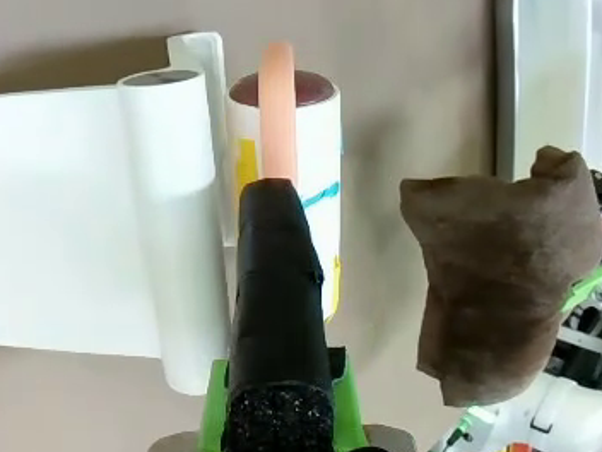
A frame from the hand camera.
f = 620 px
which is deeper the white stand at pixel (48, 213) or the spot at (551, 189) The spot at (551, 189)
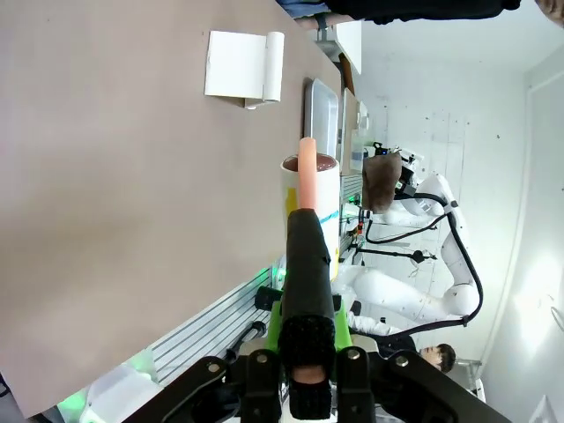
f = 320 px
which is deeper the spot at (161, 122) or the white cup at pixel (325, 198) The spot at (161, 122)
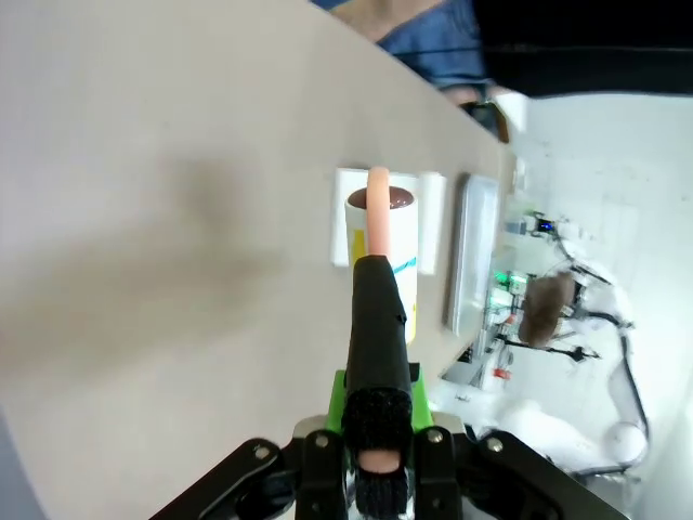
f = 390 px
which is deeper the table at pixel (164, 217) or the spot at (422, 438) The table at pixel (164, 217)
